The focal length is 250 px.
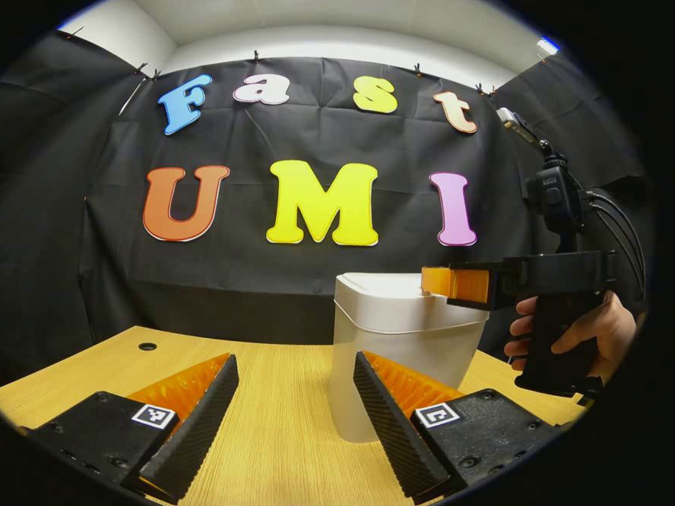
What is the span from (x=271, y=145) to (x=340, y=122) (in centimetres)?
24.9

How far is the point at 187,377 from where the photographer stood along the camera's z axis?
90mm

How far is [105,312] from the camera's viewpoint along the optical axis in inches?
19.76

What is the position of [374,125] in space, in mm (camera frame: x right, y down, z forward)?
(144, -491, 728)

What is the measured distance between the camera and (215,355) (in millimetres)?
485

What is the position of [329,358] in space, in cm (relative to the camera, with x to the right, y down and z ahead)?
(-1.1, 29.7, 55.3)

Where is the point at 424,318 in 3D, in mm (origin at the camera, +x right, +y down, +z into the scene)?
(88, 72, 224)

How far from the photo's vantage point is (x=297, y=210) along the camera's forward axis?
66.1 centimetres

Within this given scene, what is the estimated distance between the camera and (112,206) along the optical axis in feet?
1.677

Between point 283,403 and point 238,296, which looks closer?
point 283,403

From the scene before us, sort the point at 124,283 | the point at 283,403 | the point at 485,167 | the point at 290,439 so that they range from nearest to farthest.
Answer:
1. the point at 290,439
2. the point at 283,403
3. the point at 124,283
4. the point at 485,167

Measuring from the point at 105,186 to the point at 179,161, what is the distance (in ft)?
0.968

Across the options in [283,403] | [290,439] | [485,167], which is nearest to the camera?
[290,439]

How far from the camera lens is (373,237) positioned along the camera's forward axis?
69.2 cm

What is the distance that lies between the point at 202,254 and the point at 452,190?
2.652 ft

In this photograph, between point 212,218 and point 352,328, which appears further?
point 212,218

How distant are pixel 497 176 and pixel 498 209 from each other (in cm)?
14.9

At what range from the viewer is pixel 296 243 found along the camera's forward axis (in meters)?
0.653

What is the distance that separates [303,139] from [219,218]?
0.377m

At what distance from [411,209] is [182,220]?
681 millimetres

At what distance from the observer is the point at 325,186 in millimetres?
681

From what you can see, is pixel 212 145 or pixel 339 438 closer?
pixel 339 438

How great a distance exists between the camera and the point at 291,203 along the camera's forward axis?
0.655m
